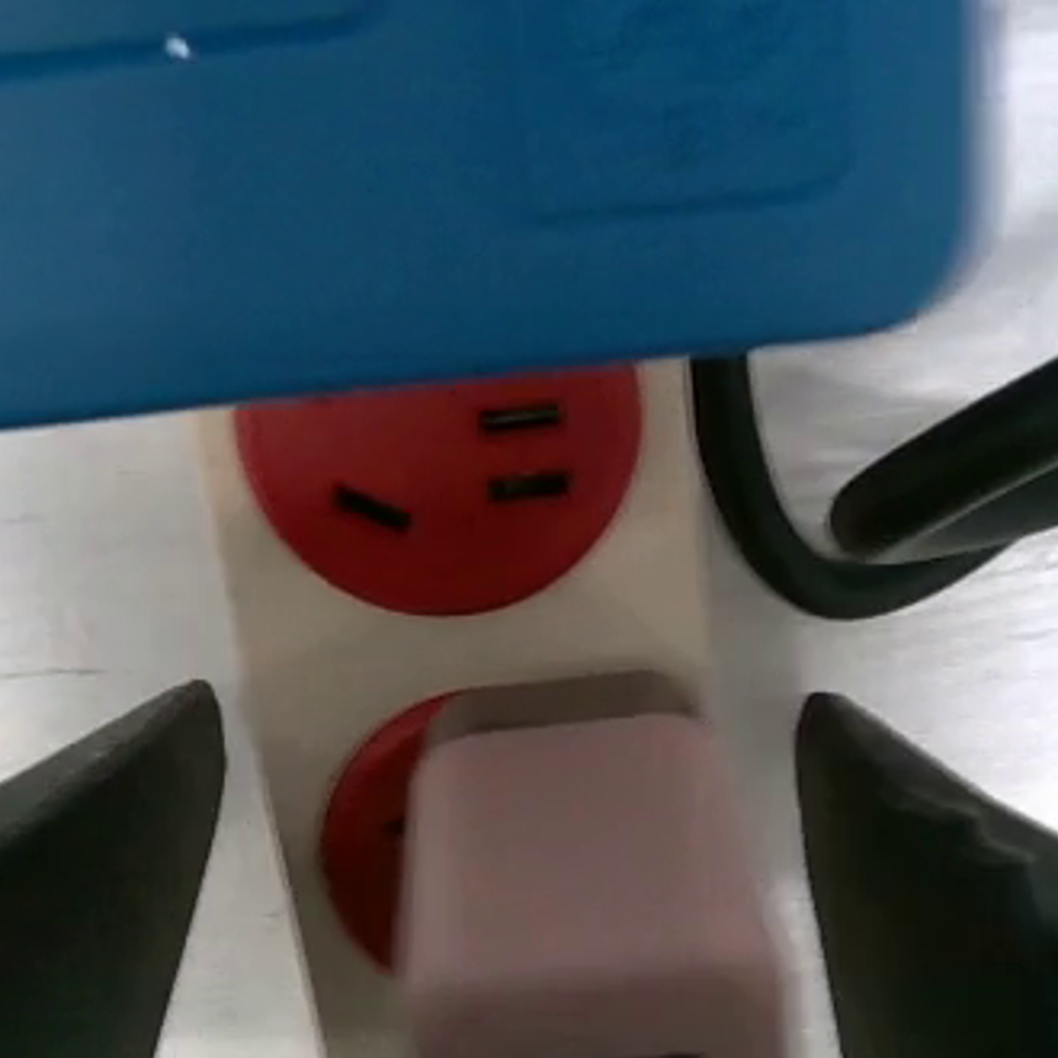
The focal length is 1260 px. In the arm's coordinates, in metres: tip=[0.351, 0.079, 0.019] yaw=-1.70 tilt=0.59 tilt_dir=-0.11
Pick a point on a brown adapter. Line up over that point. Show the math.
Brown adapter: at (591, 957)
Spot straight below the gripper: (505, 722)
Gap right in the image ≈ 0.009 m
Gap up in the image ≈ 0.014 m (measured in the arm's xy plane; from this camera angle, the point appears below the landing spot)
Image right, in the arm's axes = (cos(yaw), sin(yaw)) = (cos(-1.70), sin(-1.70)) = (-0.129, -0.992)
Image up, in the arm's axes = (-sin(yaw), cos(yaw)) = (0.992, -0.129)
Move = gap right * image right + gap up * image up = 0.009 * (-0.129, -0.992) + 0.014 * (0.992, -0.129) = (0.013, -0.011) m
Target = tip + move = (0.351, 0.079) + (0.013, -0.011) = (0.364, 0.068) m
Length of the move = sqrt(0.013^2 + (-0.011)^2) = 0.017 m
Lined up to begin with (within 0.02 m)? 0.017 < 0.02, so yes
